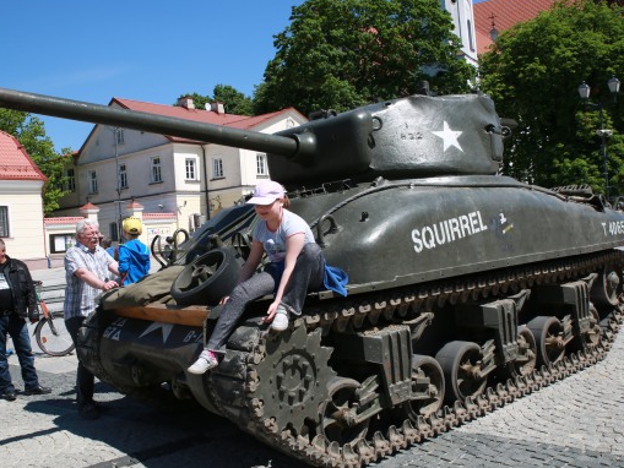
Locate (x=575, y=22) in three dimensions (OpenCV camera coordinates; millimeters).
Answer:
(14445, -11589, 37389)

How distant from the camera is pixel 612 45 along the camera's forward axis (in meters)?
34.5

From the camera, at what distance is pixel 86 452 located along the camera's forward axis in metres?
5.68

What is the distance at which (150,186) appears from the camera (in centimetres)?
4238

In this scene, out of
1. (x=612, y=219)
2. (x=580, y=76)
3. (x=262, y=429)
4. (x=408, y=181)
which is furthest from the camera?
(x=580, y=76)

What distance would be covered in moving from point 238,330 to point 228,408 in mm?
503

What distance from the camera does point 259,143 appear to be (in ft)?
19.4

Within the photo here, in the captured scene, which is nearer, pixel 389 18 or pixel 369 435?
pixel 369 435

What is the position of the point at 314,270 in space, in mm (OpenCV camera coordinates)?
(17, 243, 4595)

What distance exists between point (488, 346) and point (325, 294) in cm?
243

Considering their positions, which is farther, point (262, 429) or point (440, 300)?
point (440, 300)

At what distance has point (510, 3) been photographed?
70.4 meters

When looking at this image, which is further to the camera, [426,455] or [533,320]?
[533,320]

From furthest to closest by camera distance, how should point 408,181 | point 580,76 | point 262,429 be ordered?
point 580,76
point 408,181
point 262,429

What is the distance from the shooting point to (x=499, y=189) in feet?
23.0

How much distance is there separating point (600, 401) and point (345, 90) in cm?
3040

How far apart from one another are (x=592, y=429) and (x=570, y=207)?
9.90 ft

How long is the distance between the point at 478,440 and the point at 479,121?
11.5ft

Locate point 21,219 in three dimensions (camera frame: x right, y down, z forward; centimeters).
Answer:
(-1295, -63, 3053)

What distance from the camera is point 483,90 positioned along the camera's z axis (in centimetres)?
3777

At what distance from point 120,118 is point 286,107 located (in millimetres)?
36509

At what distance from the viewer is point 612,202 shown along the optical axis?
33.7ft

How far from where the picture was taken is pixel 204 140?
18.2 feet
